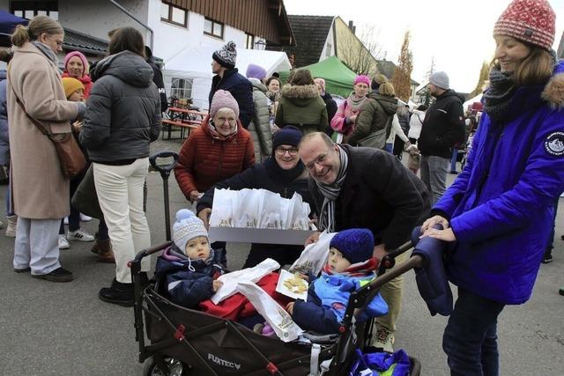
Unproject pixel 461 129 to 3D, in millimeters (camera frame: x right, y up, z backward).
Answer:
(2319, 763, -5965)

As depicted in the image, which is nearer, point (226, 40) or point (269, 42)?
point (226, 40)

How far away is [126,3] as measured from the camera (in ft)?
47.2

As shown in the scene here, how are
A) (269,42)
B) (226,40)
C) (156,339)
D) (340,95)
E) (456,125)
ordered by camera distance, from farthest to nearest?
(269,42) → (226,40) → (340,95) → (456,125) → (156,339)

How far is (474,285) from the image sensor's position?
1.94m

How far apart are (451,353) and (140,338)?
1.57m

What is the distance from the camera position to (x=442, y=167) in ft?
20.7

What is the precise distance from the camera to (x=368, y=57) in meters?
32.7

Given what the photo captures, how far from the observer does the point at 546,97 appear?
5.58ft

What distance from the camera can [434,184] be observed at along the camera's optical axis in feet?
21.1

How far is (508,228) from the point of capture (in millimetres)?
1782

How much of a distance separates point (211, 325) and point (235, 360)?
0.65 feet

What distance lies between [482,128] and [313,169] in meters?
0.92

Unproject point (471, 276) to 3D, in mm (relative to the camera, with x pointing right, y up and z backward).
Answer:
(797, -372, -1945)

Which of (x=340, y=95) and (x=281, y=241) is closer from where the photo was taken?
(x=281, y=241)

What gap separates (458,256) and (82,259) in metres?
3.72

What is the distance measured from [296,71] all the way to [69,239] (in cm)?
325

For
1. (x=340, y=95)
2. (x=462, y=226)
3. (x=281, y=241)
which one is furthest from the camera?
(x=340, y=95)

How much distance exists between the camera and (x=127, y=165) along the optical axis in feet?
11.7

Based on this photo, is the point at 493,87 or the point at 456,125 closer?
the point at 493,87

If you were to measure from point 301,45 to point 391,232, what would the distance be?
89.7ft

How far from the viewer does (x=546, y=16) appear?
1.75 metres

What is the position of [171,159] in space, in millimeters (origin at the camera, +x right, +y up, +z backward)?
(-2009, 512, -8383)
